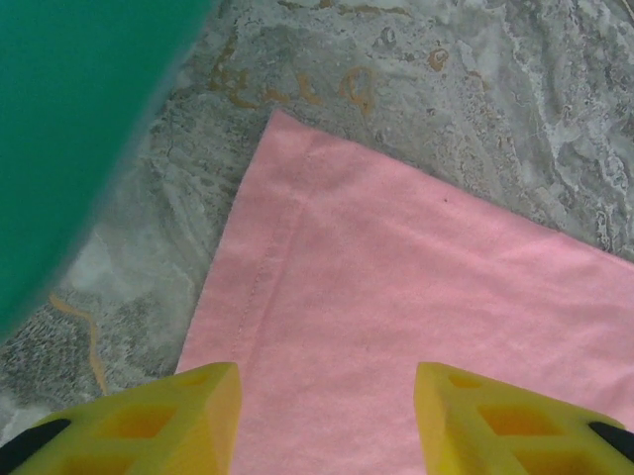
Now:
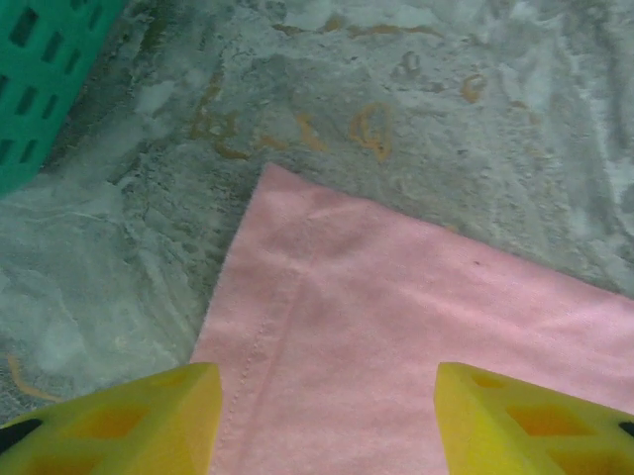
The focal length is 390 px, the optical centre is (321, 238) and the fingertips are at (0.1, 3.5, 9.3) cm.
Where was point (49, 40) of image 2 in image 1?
out of view
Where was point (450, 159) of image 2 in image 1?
[421, 115]
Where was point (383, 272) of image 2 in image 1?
[370, 206]
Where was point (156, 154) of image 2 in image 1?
[180, 101]
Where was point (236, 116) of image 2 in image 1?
[247, 73]
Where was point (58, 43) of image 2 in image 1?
out of view
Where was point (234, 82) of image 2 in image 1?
[246, 45]
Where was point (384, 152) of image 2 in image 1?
[368, 108]
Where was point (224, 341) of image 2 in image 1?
[235, 262]
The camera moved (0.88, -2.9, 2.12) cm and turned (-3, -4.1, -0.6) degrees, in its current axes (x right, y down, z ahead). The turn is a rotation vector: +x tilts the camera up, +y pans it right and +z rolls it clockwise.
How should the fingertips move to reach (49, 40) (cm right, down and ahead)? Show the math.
Same point in image 1: out of view, so can't triangulate
Depth: about 7.8 cm
Right of the camera = (x - centre x) * depth / focal length = (49 - 321) * 7.8 / 390 = -5.4 cm
Down from the camera = (y - centre y) * depth / focal length = (40 - 238) * 7.8 / 390 = -4.0 cm
Offset = (right, down, depth) - fingertips = (-5.4, -4.0, 7.8) - (0.1, 3.5, 9.3) = (-5.5, -7.5, -1.5) cm
Between the fingers? no
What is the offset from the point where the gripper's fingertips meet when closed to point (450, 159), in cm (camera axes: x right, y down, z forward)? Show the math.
Same point in image 1: (421, 115)
Lens distortion: small
Without the rotation = (421, 115) rotated by (3, 4.1, 0.6) degrees = (455, 90)
Disparity in y = 90 - 159 = -69 px
Pixels from centre = 90 - 238 = -148 px
Depth = (focal length * move down - pixels from centre * move ahead) / disparity = (390 * (-2.9) - (-148) * 2.12) / (-69) = (-1131 - (-313.76)) / (-69) = -817.24 / (-69) = 11.8 cm
Right of the camera = (x - centre x) * depth / focal length = (450 - 321) * 11.8 / 390 = 3.9 cm
Down from the camera = (y - centre y) * depth / focal length = (159 - 238) * 11.8 / 390 = -2.4 cm
Offset = (right, down, depth) - fingertips = (3.9, -2.4, 11.8) - (0.1, 3.5, 9.3) = (3.8, -5.9, 2.5) cm
Between the fingers? no
